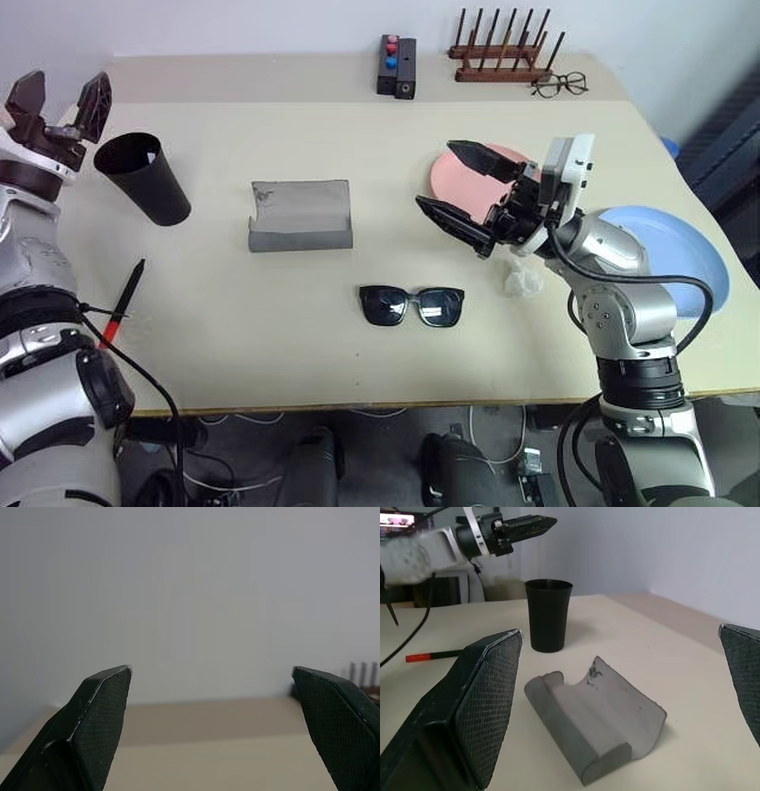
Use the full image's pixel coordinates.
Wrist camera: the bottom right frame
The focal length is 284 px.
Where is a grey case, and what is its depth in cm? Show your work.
Pixel: (596, 720)
Opposite edges: (554, 739), (635, 688)
Apparent size = √((635 − 554)² + (739 − 688)²) = 96 px
Physical size ≈ 11.2 cm
Depth = focal length × physical size / apparent size = 284 × 11.2 / 96 = 33.1 cm
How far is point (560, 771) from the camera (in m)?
0.264
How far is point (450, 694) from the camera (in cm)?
6.1
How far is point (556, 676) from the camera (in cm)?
38.1
